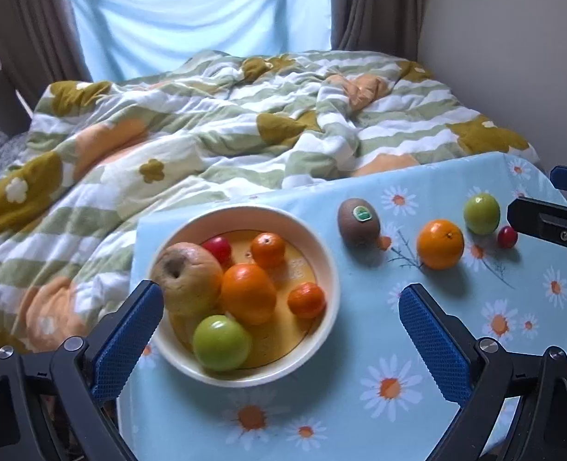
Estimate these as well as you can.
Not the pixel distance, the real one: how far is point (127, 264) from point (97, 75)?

1251 millimeters

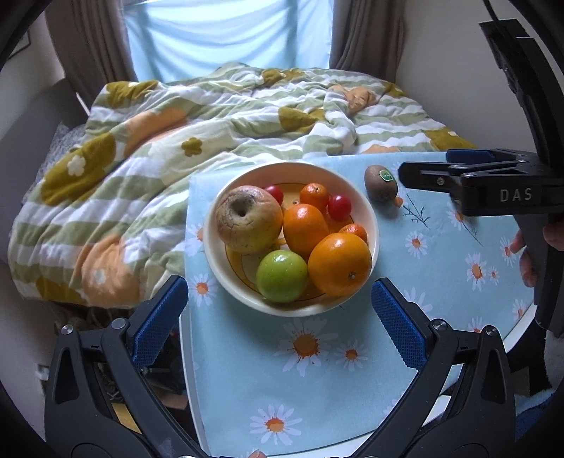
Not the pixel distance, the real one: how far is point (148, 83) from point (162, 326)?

985 millimeters

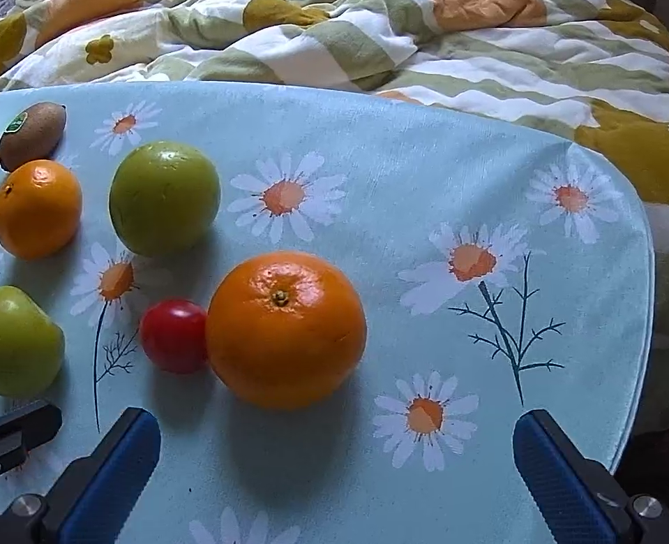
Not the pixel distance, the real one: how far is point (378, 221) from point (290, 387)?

100 millimeters

